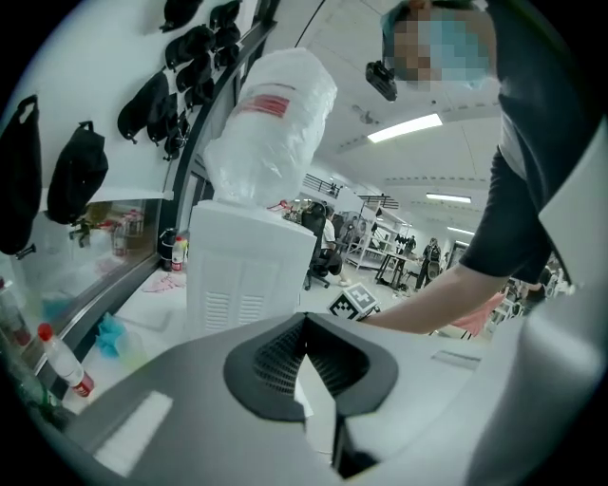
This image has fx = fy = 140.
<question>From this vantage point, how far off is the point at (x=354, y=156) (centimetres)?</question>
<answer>Approx. 320.2 cm.</answer>
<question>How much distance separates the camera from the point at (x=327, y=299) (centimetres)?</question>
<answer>Approx. 181.0 cm.</answer>
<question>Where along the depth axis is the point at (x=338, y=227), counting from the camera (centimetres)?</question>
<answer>Approx. 370.2 cm.</answer>
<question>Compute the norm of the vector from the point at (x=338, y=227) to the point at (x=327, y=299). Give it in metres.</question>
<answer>Approx. 2.307 m.</answer>
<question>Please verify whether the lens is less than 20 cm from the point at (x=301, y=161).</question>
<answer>No.</answer>
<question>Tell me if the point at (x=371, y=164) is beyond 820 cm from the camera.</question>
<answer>No.</answer>
